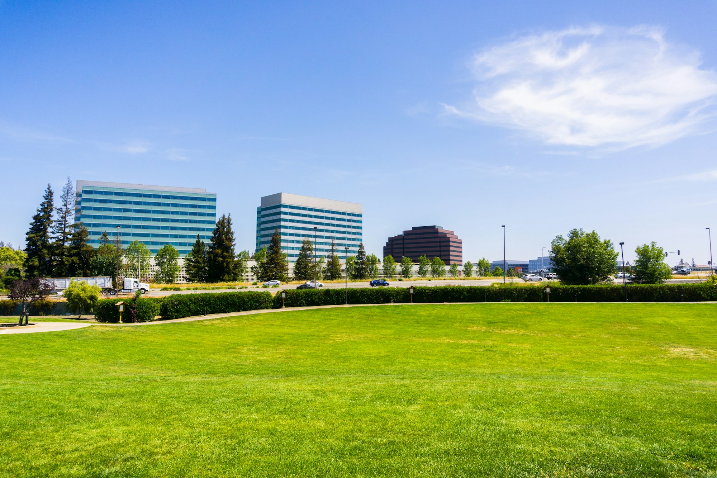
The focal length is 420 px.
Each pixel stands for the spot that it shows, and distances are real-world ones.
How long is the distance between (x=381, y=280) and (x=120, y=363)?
56.6m

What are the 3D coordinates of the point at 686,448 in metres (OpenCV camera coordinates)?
(5.07, 3.24, 6.42)

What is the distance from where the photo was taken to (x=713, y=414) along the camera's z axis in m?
8.09

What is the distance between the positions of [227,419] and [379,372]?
7.62 metres

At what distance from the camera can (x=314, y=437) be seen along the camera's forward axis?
23.2 feet

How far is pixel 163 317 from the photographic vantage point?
32.0 metres

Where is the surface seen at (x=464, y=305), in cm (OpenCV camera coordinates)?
(992, 625, 3888)

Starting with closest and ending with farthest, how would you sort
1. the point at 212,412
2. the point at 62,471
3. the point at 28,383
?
the point at 62,471, the point at 212,412, the point at 28,383

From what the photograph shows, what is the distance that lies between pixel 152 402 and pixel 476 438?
6.78 metres

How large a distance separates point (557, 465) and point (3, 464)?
7.94 meters

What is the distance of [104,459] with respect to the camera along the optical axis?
242 inches

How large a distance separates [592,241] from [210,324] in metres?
46.1

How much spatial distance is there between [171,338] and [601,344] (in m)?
24.3

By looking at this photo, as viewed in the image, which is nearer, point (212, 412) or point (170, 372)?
point (212, 412)

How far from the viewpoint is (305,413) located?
27.4 feet

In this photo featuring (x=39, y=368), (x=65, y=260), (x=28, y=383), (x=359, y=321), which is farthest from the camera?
(x=65, y=260)

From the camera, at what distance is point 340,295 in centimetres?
4062

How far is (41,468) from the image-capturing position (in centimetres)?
581

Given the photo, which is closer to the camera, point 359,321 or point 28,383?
point 28,383

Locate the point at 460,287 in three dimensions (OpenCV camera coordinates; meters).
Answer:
(10.40, 4.92, 42.16)

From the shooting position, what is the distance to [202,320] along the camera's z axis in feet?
103

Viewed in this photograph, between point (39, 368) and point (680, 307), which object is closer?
point (39, 368)

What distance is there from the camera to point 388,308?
3753 centimetres
